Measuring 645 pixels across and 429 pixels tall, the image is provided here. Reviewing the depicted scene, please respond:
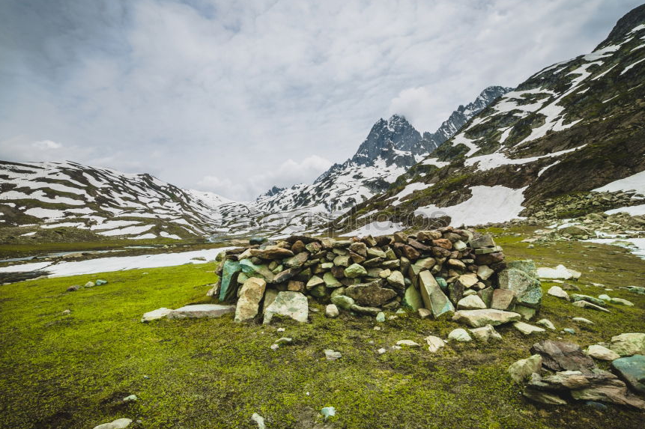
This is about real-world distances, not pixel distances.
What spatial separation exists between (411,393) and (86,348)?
7853mm

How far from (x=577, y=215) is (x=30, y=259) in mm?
104156

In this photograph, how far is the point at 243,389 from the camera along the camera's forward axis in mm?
4911

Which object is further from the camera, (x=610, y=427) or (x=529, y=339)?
(x=529, y=339)

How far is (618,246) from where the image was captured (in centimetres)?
2066

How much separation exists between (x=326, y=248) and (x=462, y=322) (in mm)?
5149

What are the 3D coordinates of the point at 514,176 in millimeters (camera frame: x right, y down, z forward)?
(51943, -9957, 70938)

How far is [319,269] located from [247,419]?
6048mm

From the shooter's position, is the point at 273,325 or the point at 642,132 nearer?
the point at 273,325

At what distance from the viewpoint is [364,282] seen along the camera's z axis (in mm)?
9508

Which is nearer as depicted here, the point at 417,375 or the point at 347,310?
the point at 417,375

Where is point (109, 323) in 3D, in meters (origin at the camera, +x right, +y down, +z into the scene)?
(-6.72, 3.49, 7.97)

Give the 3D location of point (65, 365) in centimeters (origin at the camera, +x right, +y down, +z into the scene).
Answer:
(-571, 339, 557)

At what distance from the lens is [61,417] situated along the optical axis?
13.3ft

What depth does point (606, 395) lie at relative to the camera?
437 centimetres

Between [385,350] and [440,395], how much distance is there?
1867 millimetres

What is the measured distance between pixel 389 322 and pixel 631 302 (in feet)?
28.5

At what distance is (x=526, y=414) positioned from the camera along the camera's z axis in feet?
13.8

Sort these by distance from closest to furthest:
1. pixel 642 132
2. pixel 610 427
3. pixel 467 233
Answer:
pixel 610 427, pixel 467 233, pixel 642 132

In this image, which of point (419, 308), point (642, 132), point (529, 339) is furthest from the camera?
point (642, 132)

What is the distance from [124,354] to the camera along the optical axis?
239 inches

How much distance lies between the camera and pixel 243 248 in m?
10.9

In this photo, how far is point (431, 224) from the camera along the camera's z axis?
69.8 meters
